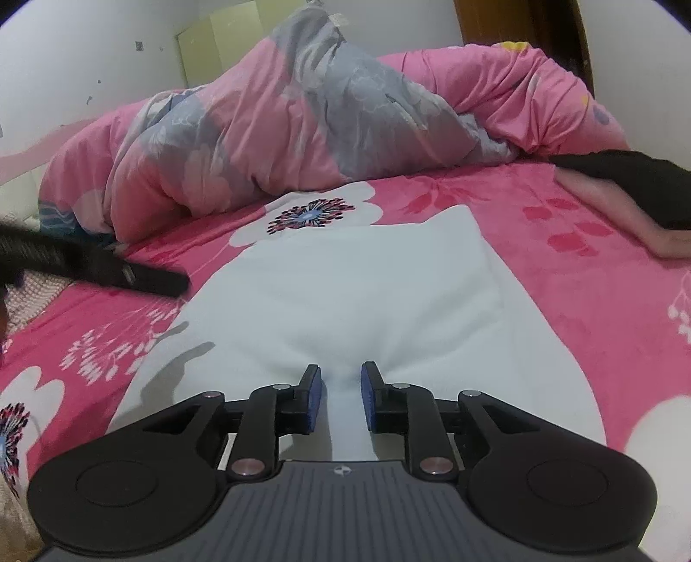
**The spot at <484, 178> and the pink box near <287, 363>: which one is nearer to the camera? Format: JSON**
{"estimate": null}

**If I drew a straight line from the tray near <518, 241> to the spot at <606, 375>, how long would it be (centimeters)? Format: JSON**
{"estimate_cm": null}

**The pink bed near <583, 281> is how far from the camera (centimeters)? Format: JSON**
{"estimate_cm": 20.9}

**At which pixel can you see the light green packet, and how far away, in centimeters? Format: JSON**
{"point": null, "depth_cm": null}

